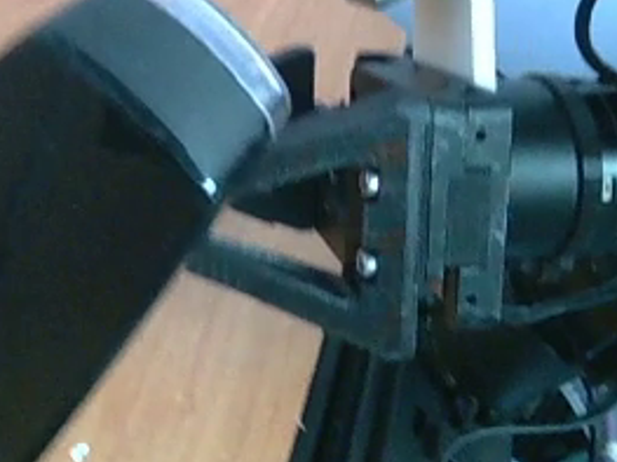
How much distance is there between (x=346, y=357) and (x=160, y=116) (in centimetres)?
31.8

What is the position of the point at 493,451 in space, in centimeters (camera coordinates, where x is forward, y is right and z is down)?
(45.3, 8.3, 9.9)

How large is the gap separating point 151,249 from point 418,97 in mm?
120

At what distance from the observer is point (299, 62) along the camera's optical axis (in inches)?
12.66

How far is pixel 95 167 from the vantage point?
13.3 centimetres

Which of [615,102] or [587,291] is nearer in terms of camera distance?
[615,102]

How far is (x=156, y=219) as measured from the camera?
0.442ft

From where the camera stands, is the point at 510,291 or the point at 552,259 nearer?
the point at 552,259

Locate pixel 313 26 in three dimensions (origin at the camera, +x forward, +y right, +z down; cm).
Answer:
(58.8, 0.3, -13.1)

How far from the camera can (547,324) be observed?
1.369 ft

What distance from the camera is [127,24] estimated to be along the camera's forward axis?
0.135 meters

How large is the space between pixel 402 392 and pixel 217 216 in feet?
1.016

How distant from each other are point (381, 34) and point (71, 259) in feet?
1.749

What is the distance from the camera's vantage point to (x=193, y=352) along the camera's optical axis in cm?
38.1

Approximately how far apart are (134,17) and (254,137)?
26 millimetres

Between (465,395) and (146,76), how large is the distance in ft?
1.128

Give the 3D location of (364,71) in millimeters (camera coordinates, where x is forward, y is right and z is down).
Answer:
(280, 17, -49)

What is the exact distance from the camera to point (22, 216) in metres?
0.136

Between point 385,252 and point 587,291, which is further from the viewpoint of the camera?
point 587,291

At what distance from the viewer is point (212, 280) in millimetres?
241

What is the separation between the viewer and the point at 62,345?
14.1 cm

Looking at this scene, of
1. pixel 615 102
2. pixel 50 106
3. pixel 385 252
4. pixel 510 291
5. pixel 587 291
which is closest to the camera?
pixel 50 106

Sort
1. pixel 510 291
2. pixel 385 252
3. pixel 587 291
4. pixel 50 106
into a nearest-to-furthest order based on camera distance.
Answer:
pixel 50 106
pixel 385 252
pixel 587 291
pixel 510 291
